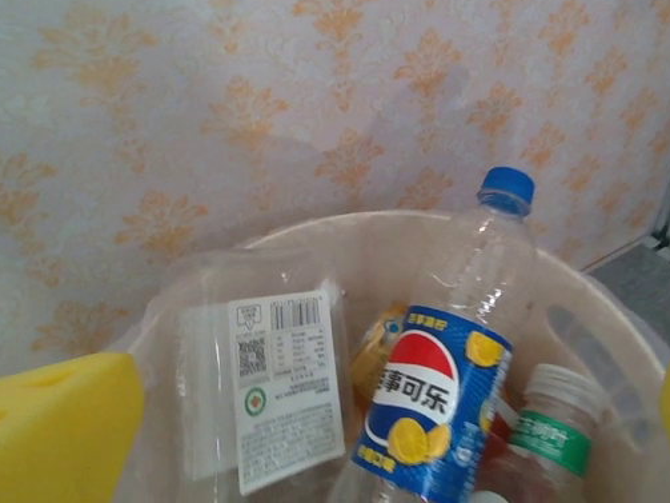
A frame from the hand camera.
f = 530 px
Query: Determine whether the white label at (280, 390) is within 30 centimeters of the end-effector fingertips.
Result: Yes
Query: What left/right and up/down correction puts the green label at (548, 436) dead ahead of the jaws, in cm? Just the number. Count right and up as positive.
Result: (7.6, -15.8)
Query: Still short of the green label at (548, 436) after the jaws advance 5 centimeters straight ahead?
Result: Yes
